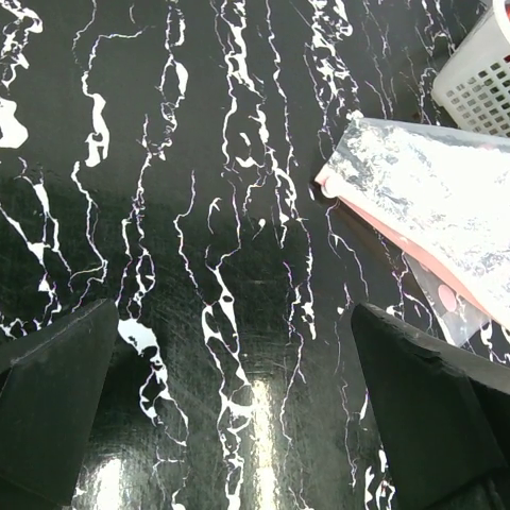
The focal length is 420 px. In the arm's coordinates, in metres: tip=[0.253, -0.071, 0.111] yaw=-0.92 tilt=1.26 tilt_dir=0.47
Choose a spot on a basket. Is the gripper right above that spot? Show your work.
Basket: at (491, 85)
Spot straight below the gripper: (145, 346)
Gap right in the image: about 0.314 m
Gap up in the image: about 0.277 m
Image right, in the arm's axes = (cos(yaw), sin(yaw)) = (cos(-0.92), sin(-0.92)) = (0.606, -0.796)
Image up, in the arm's axes = (-sin(yaw), cos(yaw)) = (0.796, 0.606)
Move = gap right * image right + gap up * image up = 0.314 * (0.606, -0.796) + 0.277 * (0.796, 0.606) = (0.411, -0.082) m
Goal = tip + move = (0.253, -0.071) + (0.411, -0.082) = (0.664, -0.153) m
Length of the move = sqrt(0.411^2 + (-0.082)^2) = 0.419 m
Lined up (within 0.02 m)? 0.419 >= 0.02, so no
